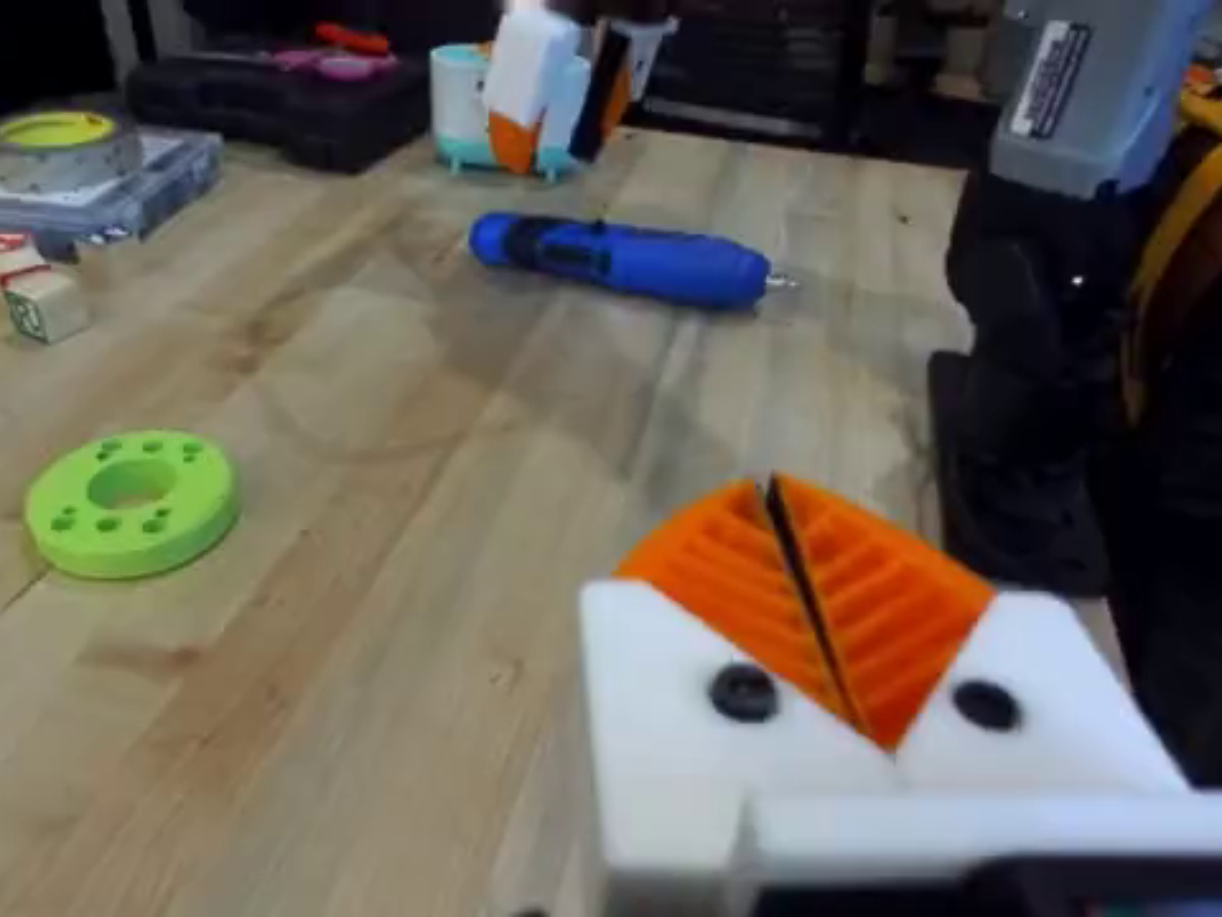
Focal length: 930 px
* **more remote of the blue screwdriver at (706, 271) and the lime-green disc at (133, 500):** the blue screwdriver
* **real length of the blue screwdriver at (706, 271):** 0.22 m
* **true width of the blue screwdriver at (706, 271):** 0.04 m
